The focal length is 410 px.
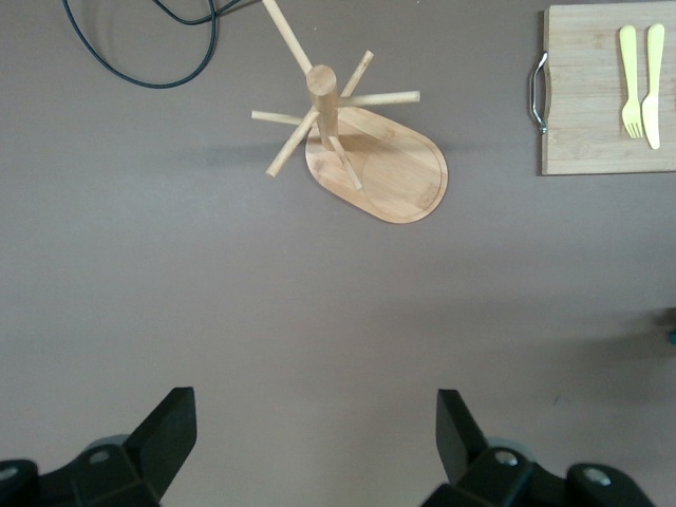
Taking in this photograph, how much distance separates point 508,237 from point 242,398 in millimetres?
487

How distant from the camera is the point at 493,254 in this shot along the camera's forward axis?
0.629 meters

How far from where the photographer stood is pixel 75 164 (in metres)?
0.612

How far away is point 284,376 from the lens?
64.6 centimetres

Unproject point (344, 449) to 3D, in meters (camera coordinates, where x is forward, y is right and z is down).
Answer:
(0.658, 0.006, 0.309)

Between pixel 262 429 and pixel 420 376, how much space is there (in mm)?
267

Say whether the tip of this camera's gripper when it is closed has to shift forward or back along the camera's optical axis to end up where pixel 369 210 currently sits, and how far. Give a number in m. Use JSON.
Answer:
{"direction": "forward", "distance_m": 0.450}

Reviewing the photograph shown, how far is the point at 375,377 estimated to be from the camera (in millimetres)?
647

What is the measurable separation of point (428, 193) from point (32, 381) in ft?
2.251

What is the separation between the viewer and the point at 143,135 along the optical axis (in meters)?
0.609

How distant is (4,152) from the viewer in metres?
0.609

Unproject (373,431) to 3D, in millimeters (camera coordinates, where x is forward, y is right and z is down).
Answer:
(656, 51, 278)

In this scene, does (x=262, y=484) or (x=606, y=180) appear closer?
(x=606, y=180)

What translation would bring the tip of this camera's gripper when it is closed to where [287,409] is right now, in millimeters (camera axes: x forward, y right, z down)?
(487, -75, 179)

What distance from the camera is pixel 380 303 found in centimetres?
63.6

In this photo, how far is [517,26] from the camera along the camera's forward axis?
0.597 metres

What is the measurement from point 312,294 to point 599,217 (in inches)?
18.02

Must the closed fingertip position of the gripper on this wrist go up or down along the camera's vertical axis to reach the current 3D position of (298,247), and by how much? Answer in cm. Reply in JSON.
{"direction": "up", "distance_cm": 7.8}

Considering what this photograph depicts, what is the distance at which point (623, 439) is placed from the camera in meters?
0.659

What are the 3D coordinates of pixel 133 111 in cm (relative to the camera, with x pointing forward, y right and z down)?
(60.5, -30.9, -21.9)

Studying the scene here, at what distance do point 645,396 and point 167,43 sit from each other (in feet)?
3.020

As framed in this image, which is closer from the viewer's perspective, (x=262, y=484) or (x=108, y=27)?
(x=108, y=27)

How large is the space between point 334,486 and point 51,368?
0.490m

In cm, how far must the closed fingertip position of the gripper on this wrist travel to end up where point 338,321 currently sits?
47.5
